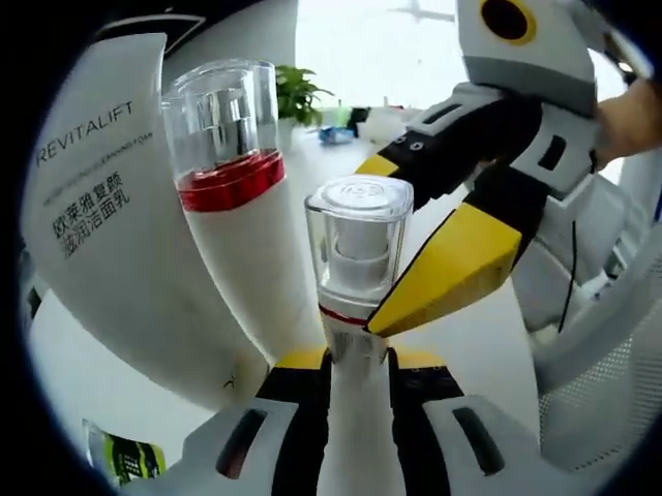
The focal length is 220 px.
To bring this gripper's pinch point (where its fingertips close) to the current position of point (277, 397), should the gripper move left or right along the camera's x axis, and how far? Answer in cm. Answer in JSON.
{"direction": "left", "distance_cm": 2.4}

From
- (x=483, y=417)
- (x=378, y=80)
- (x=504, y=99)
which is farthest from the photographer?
(x=378, y=80)

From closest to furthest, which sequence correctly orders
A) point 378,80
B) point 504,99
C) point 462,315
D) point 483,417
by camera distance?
point 483,417 → point 504,99 → point 462,315 → point 378,80

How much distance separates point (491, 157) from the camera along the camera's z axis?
0.090 meters

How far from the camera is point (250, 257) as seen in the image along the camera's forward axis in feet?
0.233

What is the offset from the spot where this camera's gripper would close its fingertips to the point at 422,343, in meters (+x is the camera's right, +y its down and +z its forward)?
(0.055, 0.017, 0.025)

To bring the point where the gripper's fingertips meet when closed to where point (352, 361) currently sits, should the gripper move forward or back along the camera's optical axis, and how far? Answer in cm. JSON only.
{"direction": "back", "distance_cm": 3.3}

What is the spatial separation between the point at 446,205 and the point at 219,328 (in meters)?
0.356

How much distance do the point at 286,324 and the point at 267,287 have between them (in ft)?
0.100

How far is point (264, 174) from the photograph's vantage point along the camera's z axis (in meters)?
0.067

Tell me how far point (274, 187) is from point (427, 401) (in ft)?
0.305

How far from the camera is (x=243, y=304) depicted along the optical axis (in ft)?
0.273

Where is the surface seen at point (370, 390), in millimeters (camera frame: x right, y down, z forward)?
(12, 88, 123)

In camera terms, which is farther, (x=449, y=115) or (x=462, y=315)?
(x=462, y=315)

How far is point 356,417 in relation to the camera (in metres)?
0.108

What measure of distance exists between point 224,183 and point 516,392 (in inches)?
8.26

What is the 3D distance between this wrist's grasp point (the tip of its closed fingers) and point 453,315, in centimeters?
9.8

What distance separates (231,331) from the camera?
7.3 centimetres

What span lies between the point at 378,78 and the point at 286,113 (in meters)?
1.541

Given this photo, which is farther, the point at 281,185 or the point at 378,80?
the point at 378,80

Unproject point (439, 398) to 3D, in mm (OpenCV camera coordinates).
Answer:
(30, 51, 60)

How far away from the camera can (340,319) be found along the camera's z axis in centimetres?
7.3

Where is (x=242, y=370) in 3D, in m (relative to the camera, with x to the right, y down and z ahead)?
(-0.047, 0.050, 0.076)

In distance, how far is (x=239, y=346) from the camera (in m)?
0.077

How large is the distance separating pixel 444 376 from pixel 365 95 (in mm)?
2181

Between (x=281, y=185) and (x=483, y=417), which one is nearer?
(x=483, y=417)

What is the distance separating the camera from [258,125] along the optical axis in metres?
0.066
